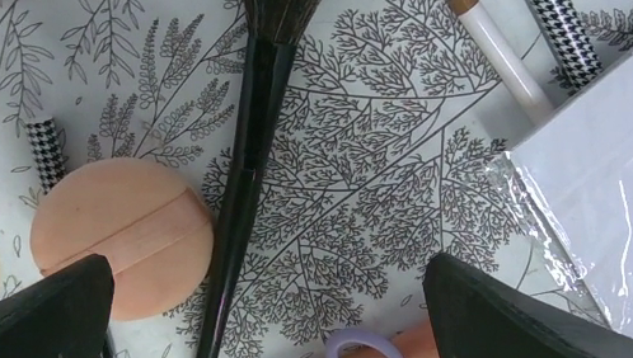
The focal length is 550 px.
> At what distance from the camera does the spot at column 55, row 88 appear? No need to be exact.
0.17 m.
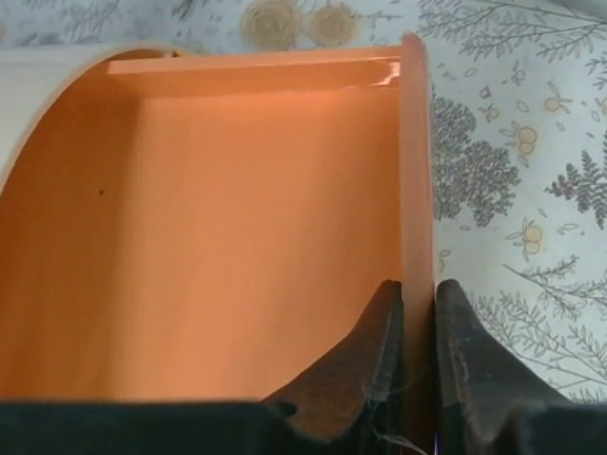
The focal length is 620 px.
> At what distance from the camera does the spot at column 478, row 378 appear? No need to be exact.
0.08 m.
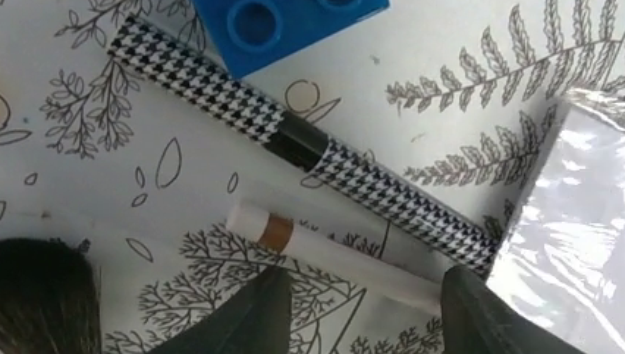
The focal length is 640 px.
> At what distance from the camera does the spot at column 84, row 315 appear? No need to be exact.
0.14 m.
